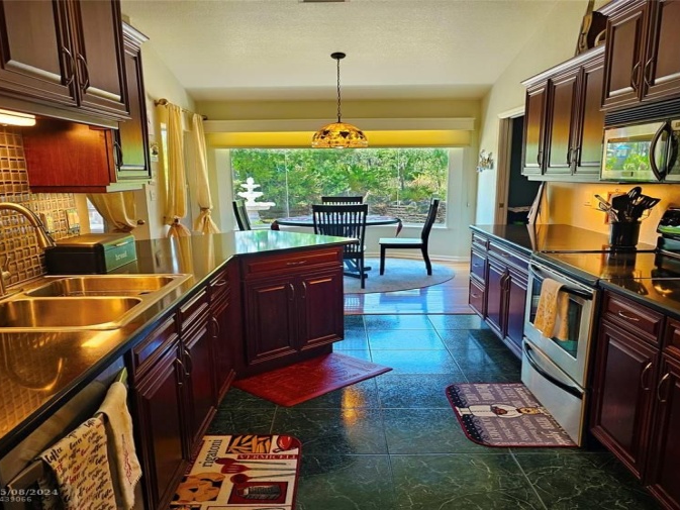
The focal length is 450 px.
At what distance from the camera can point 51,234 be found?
2.24 meters

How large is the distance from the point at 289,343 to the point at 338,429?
2.64 ft

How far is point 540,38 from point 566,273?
3.16m

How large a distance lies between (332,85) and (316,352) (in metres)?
3.84

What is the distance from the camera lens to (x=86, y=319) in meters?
1.81

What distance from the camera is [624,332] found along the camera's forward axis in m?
1.93

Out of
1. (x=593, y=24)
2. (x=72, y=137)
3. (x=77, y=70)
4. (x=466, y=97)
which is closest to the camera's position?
(x=77, y=70)

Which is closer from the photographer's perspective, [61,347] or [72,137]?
[61,347]

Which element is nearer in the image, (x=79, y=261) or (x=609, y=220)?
(x=79, y=261)

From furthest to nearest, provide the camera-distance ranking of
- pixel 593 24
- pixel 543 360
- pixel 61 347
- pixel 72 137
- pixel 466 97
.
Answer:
pixel 466 97 → pixel 593 24 → pixel 543 360 → pixel 72 137 → pixel 61 347

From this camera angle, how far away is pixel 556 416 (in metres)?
2.45

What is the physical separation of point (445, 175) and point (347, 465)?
5.53m

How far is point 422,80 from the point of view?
222 inches

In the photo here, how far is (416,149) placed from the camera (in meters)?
6.90

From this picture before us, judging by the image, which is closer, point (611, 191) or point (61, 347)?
point (61, 347)

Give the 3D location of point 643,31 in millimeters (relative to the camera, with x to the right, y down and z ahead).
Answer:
(1486, -1097, 2271)

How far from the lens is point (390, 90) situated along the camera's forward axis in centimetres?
604

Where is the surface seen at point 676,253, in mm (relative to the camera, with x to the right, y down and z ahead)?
(1771, -5, 2443)

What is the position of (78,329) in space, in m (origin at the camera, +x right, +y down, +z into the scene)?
(-0.82, 0.23, 1.40)

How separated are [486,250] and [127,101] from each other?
2708mm

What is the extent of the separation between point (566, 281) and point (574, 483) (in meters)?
0.92

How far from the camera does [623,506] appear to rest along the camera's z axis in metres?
1.88

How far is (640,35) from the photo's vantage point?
2.29 meters
